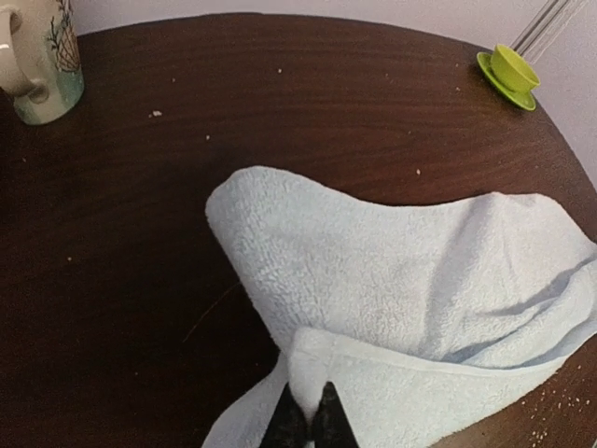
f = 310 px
How far is pixel x=319, y=210 to pixel x=183, y=259, in centimeters?
10.2
need distance pixel x=276, y=24 to pixel x=510, y=148
Give it in centimeters.
36.9
Distance from camera: which is greater, pixel x=510, y=148 or pixel x=45, y=242?
pixel x=510, y=148
I want to know how far pixel x=380, y=120 is from pixel x=45, y=242. Give it in centimeters.
32.4
